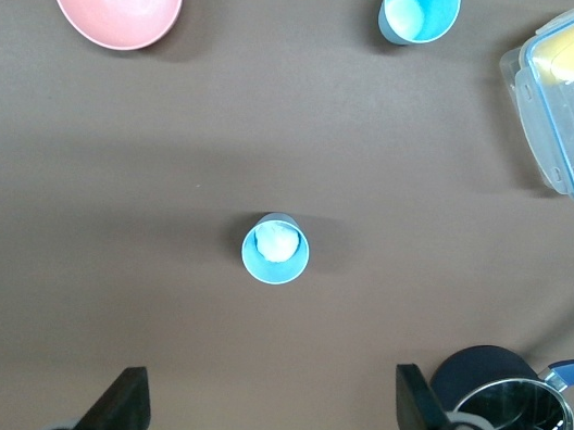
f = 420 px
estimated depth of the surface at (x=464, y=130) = 0.516 m
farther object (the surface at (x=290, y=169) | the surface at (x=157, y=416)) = the surface at (x=157, y=416)
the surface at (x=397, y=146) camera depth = 0.523 m
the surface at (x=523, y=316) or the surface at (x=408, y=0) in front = the surface at (x=408, y=0)
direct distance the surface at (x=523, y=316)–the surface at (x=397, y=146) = 0.307 m
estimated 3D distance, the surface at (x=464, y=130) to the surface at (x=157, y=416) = 0.593 m
